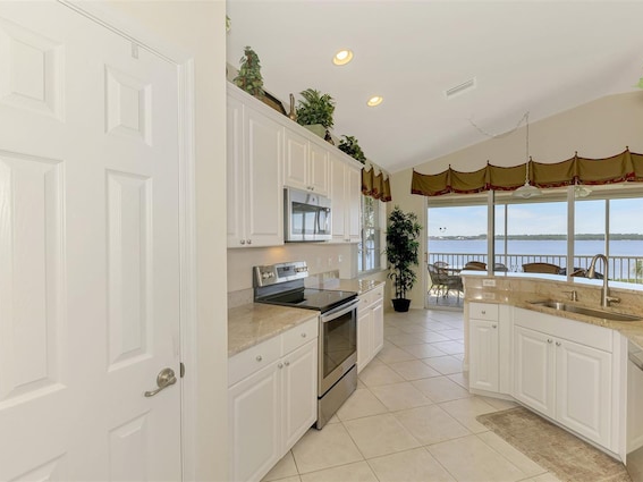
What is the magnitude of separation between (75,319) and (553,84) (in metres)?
5.43

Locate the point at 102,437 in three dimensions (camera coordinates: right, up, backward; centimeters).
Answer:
(-65, -59, -101)

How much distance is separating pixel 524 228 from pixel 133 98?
250 inches

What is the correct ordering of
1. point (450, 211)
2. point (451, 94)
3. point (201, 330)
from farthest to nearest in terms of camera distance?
point (450, 211), point (451, 94), point (201, 330)

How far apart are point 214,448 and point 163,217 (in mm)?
986

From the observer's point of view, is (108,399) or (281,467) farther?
(281,467)

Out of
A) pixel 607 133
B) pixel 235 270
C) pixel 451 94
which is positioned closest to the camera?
pixel 235 270

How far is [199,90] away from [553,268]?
20.8 ft

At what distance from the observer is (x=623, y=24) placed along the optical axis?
3148mm

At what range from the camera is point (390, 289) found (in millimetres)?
6526

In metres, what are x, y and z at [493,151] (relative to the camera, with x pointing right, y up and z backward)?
(3.01, 1.57, -5.92)

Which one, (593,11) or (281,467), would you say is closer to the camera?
(281,467)

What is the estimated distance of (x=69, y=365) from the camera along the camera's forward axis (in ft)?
3.06

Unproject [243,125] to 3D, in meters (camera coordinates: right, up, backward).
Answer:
(-0.49, 0.72, -2.11)

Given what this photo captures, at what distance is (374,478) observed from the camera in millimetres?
1996

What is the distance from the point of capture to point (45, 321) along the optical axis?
0.90 m

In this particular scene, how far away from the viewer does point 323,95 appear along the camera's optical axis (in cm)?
316

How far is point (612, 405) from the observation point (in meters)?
2.07

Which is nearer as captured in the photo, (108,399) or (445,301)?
(108,399)

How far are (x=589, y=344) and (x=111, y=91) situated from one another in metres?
2.87

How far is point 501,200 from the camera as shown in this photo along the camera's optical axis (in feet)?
19.7

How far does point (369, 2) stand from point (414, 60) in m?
0.96

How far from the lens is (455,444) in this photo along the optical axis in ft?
7.60
